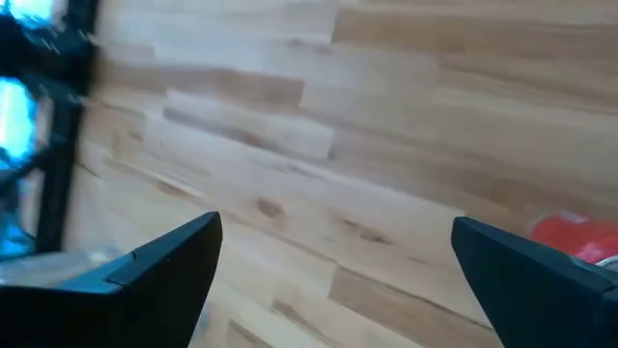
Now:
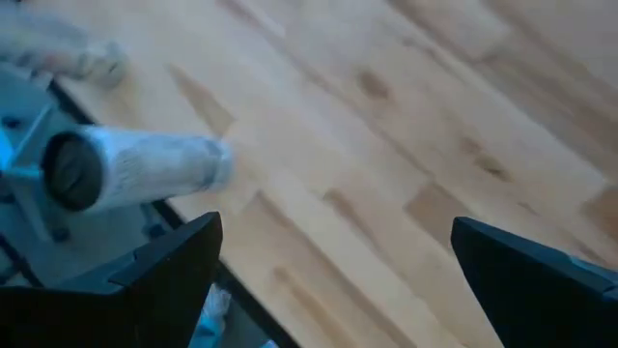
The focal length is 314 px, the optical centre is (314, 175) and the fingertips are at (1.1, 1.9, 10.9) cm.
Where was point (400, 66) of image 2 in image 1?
[279, 186]
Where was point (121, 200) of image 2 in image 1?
out of view
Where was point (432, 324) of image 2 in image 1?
out of view
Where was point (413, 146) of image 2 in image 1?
[312, 242]
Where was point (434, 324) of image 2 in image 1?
out of view
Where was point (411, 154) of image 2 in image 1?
[313, 249]
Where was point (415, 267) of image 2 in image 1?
[361, 347]
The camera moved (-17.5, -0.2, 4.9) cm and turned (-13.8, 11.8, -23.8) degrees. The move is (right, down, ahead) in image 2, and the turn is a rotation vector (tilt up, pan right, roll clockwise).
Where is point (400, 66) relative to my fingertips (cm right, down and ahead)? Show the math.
Match in image 1: (279, 186)
Lens distortion: small
With the camera's turn undone = (279, 186) rotated by (13.8, -11.8, 23.8) degrees = (225, 80)
Parallax in x = 225 − 400 = -175 px
Pixels from centre = 225 − 314 = -89 px
Depth = (focal length × move right − pixels from centre × move ahead) / parallax = (314 × (-17.5) − (-89) × 4.9) / (-175) = (-5495 − (-436.1)) / (-175) = -5058.9 / (-175) = 28.9 cm
Right of the camera = (x − centre x) × depth / focal length = (400 − 314) × 28.9 / 314 = 7.9 cm
Down from the camera = (y − centre y) × depth / focal length = (66 − 175) × 28.9 / 314 = -10.0 cm
From the fingertips = (right, down, depth) − fingertips = (7.9, -10.0, 28.9) − (1.1, 1.9, 10.9) = (6.8, -11.9, 18.0) cm
Is that point where the fingertips would close? no
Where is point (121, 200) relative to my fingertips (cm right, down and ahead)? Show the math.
Match in image 1: out of view, so can't triangulate
Depth by eye ≈ 21.2 cm
Right of the camera ≈ -13.2 cm
Down from the camera ≈ 1.7 cm
From the fingertips = (right, down, depth) − fingertips = (-13.2, 1.7, 21.2) − (1.1, 1.9, 10.9) = (-14.3, -0.2, 10.3) cm
Is that point where the fingertips would close? no
